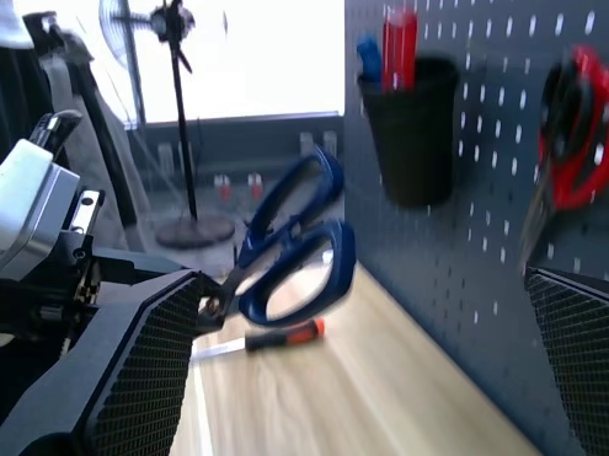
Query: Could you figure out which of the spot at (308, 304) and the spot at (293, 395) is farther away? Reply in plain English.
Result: Looking at the spot at (308, 304) and the spot at (293, 395), the one further back is the spot at (293, 395).
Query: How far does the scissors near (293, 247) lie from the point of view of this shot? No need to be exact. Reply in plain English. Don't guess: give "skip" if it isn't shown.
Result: From the lens, the scissors near (293, 247) is about 20 cm away.
